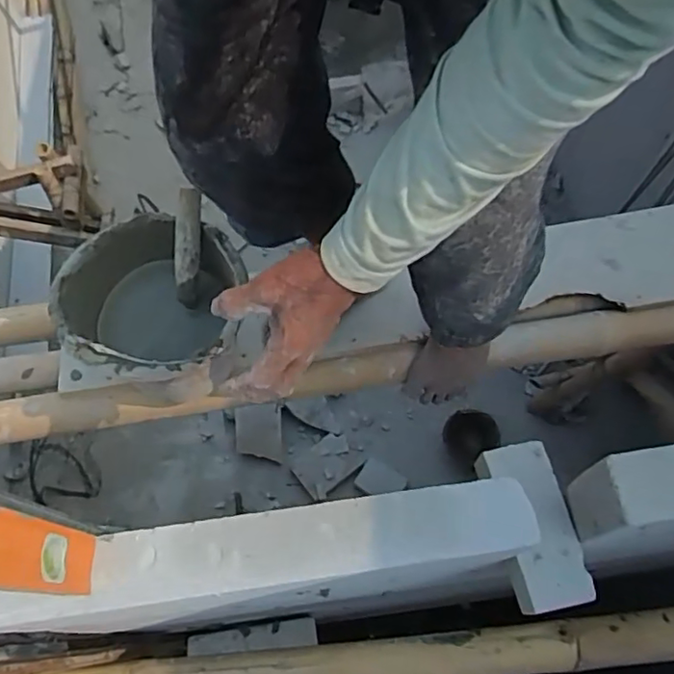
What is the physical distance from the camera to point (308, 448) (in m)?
2.682

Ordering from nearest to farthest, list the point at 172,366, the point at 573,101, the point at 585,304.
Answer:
the point at 573,101 < the point at 172,366 < the point at 585,304

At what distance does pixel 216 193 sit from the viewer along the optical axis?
0.604 m

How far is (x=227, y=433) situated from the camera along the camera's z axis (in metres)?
2.788

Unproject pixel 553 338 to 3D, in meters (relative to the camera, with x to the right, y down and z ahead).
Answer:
(0.337, 0.005, 0.923)

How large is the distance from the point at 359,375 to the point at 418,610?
0.787 metres

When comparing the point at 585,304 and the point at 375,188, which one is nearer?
the point at 375,188

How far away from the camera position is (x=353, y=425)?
2759mm

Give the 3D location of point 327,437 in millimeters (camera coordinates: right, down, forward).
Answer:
(-43, 480, 2728)

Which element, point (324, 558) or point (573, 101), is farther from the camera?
point (324, 558)

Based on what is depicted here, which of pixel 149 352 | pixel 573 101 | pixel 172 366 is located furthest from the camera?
pixel 149 352

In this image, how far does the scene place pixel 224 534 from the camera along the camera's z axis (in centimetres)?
57.6

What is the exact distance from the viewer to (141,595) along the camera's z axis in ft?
1.819

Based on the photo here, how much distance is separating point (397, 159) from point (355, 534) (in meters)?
0.362

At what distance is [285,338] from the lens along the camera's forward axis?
17.47 inches

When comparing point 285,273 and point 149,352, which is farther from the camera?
point 149,352

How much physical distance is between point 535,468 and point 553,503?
0.047m

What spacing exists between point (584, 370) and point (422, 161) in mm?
2394

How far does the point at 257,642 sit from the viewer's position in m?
1.192

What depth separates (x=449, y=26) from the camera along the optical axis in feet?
1.382

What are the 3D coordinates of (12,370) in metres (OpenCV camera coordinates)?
(-0.520, 0.055, 0.932)

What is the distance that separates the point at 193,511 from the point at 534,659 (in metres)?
2.096

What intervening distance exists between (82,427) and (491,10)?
765 mm
